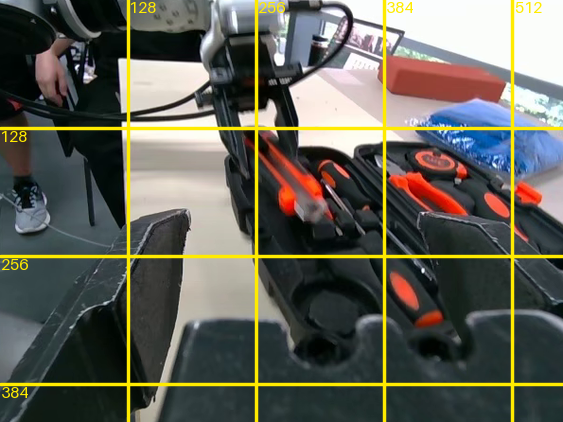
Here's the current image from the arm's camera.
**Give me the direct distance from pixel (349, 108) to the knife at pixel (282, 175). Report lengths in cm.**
38.1 cm

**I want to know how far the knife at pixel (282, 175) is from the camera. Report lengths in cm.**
31.0 cm

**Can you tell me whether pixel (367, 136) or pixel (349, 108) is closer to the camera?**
Pixel (367, 136)

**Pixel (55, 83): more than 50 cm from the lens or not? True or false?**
True

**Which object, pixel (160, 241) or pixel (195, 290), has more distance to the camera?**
Pixel (195, 290)

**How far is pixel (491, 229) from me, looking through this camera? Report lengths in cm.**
7.4 cm

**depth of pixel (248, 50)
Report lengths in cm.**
29.3 cm

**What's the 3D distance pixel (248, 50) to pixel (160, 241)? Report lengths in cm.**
25.3 cm

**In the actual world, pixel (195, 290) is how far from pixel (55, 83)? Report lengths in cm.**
105.2 cm

